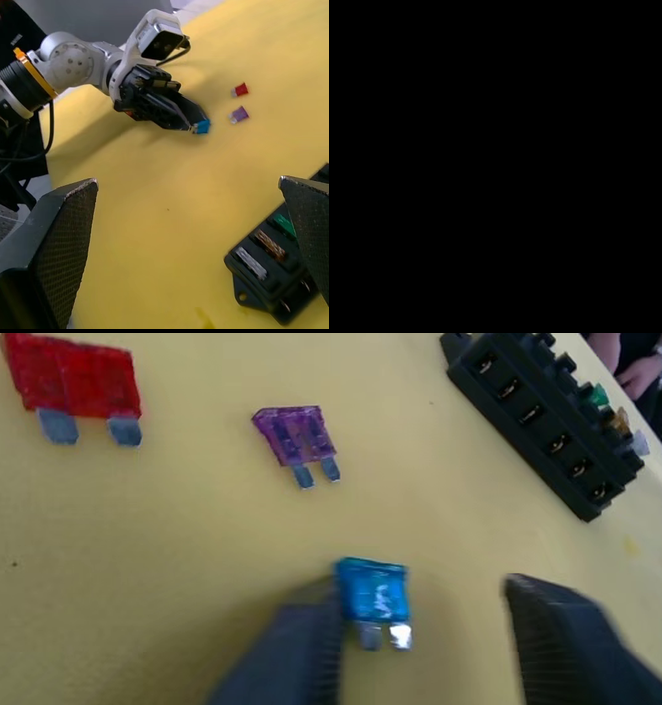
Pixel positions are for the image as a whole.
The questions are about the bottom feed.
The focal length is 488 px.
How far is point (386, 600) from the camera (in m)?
0.10
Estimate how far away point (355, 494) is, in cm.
12.2
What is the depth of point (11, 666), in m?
0.06
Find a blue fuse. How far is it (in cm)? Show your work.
Location: (371, 593)
Opposite edges: (369, 560), (376, 649)
Size in the image = sqrt((376 - 369)**2 + (649 - 560)**2) = 89 px
Real size ~ 1.9 cm
Distance from the camera = focal length * real size / size in the image = 488 * 1.9 / 89 = 10.4 cm
